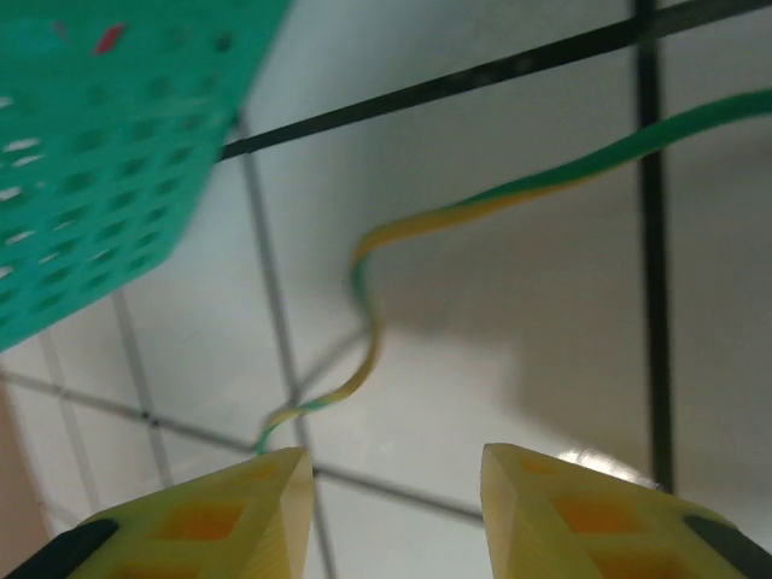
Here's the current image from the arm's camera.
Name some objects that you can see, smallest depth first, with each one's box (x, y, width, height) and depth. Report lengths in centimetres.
- green and yellow ribbon: [256, 89, 516, 366], 7.7 cm
- green plastic basket: [0, 0, 288, 350], 9.2 cm

